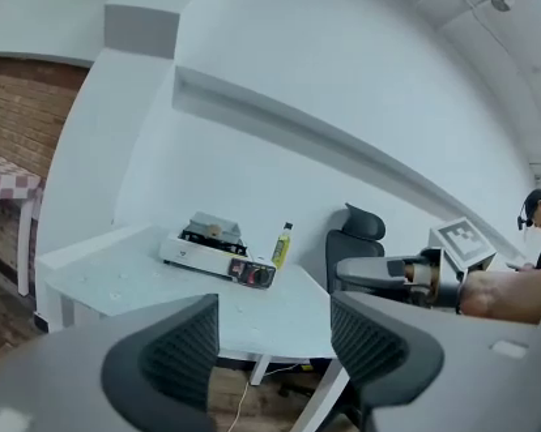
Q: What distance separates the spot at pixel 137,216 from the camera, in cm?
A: It's 84.4cm away.
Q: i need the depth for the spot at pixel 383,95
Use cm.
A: Estimated at 89.2cm.
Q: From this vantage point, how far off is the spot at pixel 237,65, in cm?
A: Around 72.0cm.
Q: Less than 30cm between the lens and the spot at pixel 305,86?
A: No.
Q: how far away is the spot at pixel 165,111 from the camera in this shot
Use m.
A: Depth: 0.768m.
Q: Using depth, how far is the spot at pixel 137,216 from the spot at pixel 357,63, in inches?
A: Best guess: 55.0in.
